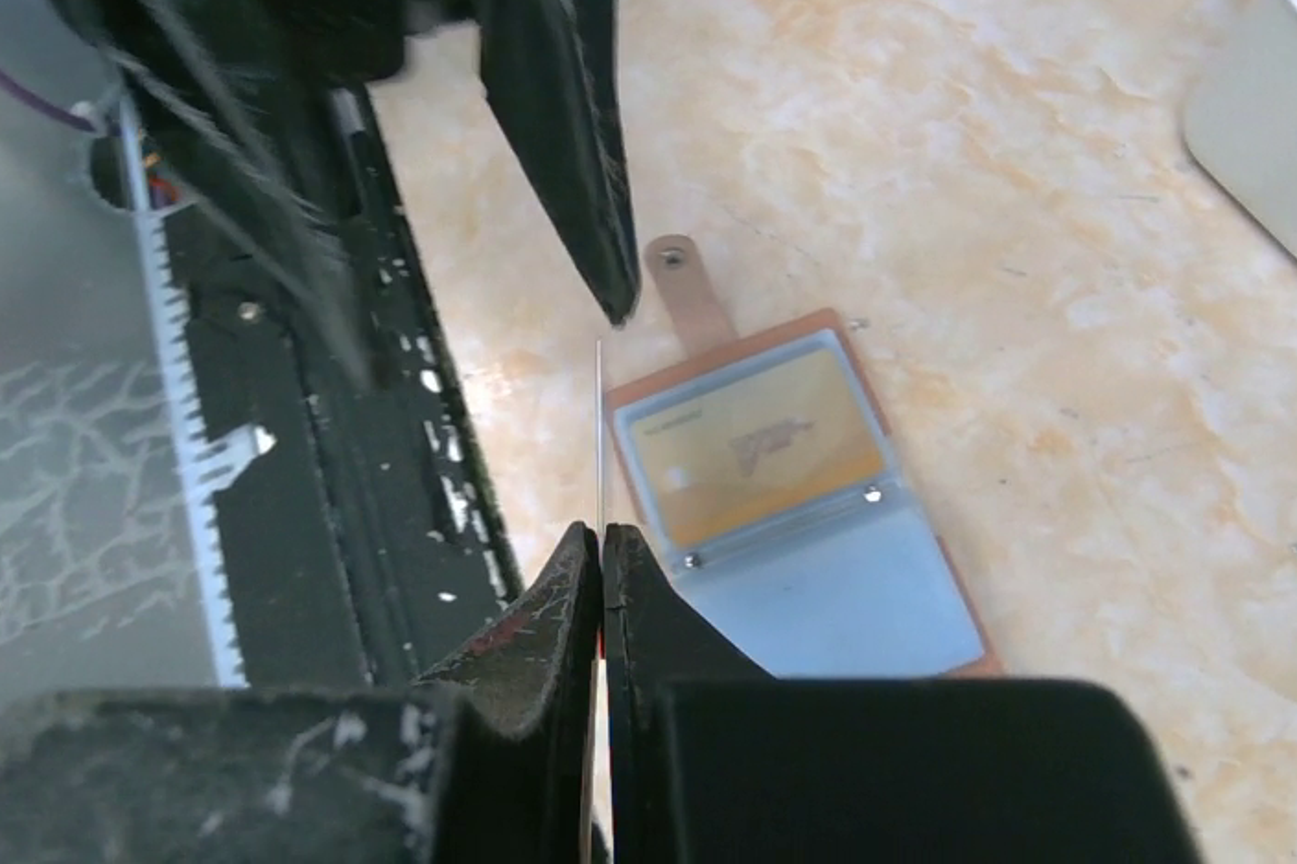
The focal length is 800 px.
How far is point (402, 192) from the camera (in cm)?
38.7
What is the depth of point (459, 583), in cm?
32.5
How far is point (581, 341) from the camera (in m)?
0.35
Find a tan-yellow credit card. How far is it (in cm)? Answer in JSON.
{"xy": [756, 439], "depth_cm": 31.0}
